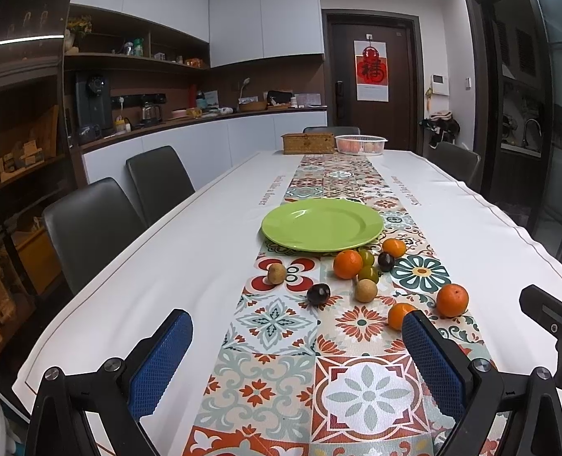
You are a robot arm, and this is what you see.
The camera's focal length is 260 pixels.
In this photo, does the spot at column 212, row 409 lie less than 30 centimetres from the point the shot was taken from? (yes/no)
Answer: yes
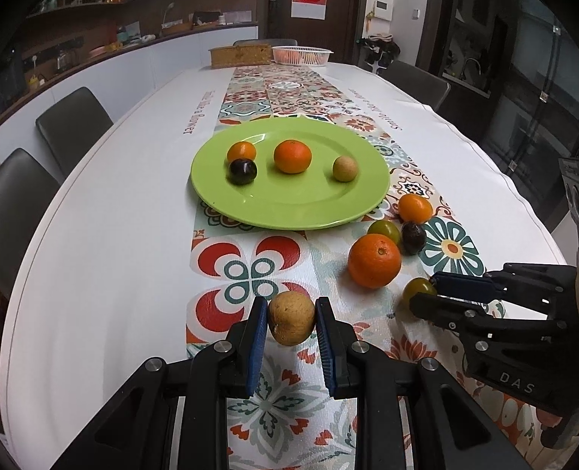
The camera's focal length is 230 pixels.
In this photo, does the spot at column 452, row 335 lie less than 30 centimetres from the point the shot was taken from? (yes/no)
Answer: yes
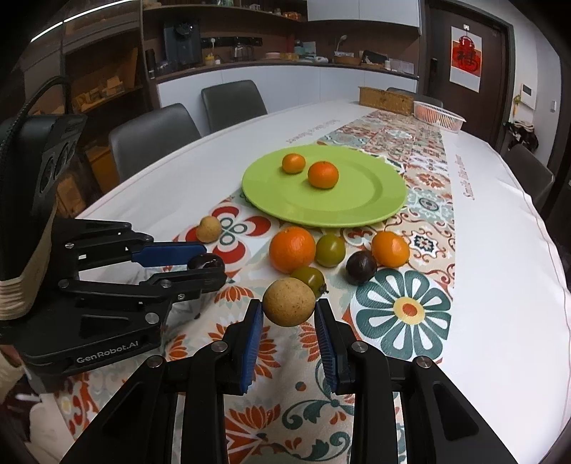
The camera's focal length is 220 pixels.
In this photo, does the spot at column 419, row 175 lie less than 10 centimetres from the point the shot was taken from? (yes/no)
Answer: no
